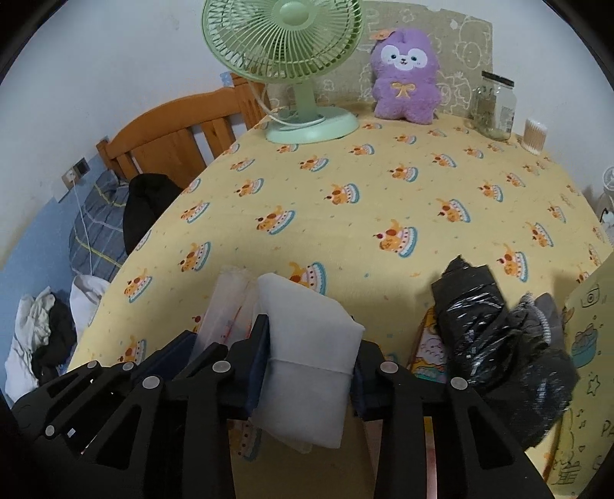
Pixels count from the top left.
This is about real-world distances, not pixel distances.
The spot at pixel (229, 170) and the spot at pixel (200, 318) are 0.241 m apart.
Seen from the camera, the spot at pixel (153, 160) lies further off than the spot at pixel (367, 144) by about 0.428 m.
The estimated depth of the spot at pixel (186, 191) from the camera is 0.315 m.
